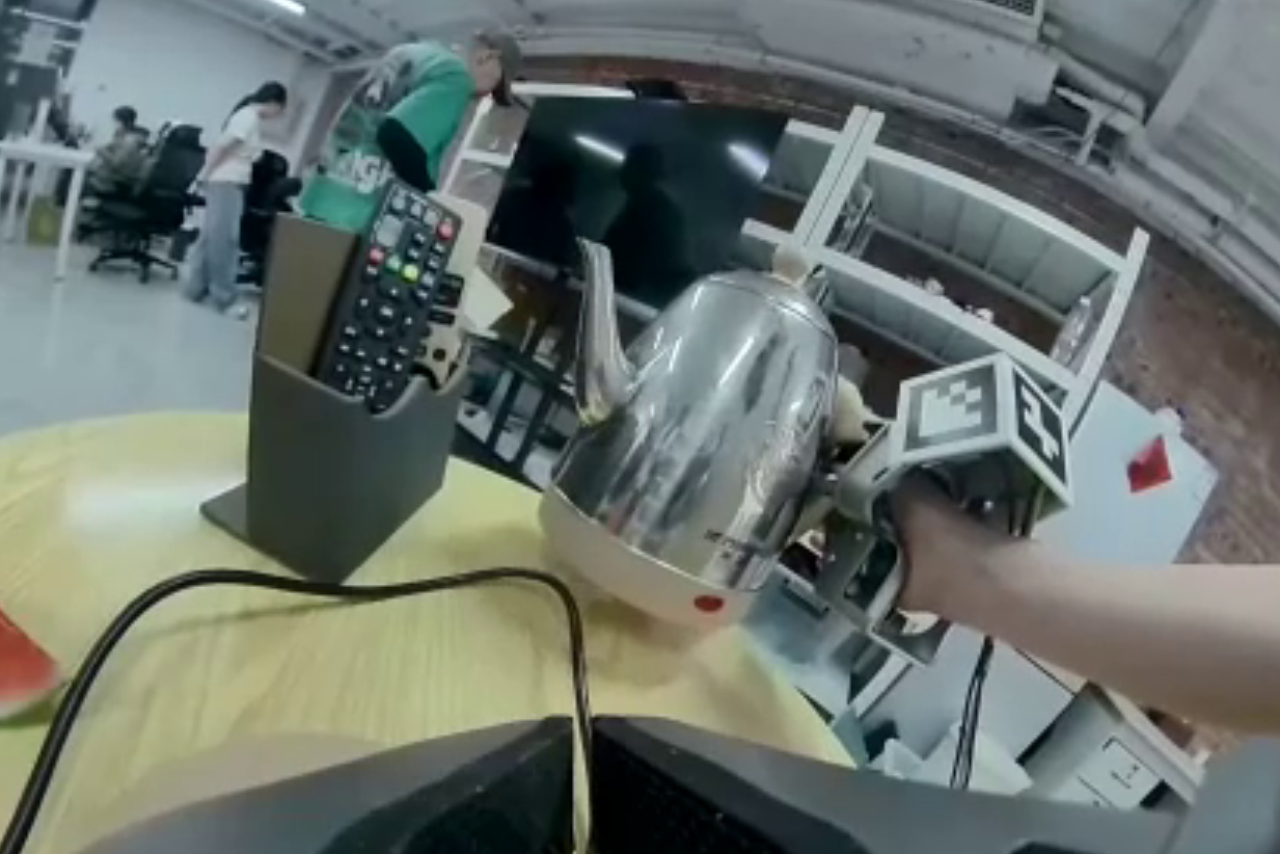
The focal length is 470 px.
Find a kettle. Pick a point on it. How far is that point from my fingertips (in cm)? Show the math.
Where the fingertips would meet: at (609, 701), depth ≈ 11.0 cm
Kettle: at (689, 469), depth ≈ 23.8 cm
Ahead = object depth − fingertip depth = 23.8 − 11.0 = 12.8 cm
Right of the fingertips ≈ 5.0 cm
Down from the fingertips ≈ -6.2 cm
Straight-line distance = √(ahead² + right² + down²) = √(12.8² + 5.0² + (-6.2)²) = 15.1 cm
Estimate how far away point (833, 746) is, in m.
0.293
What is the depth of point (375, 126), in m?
1.090
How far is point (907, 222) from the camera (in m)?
1.560
